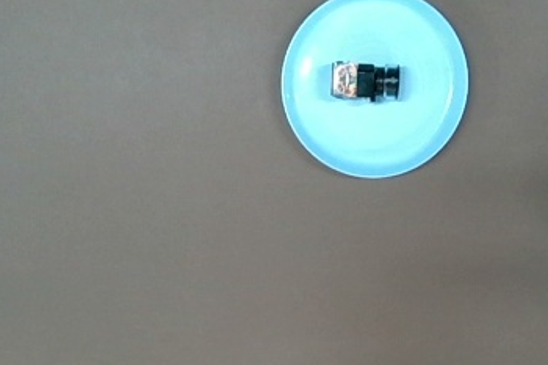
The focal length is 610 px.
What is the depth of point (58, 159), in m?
0.647
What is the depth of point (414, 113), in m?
0.619
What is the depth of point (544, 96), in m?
0.619
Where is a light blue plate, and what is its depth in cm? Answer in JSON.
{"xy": [370, 24], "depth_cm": 60.2}
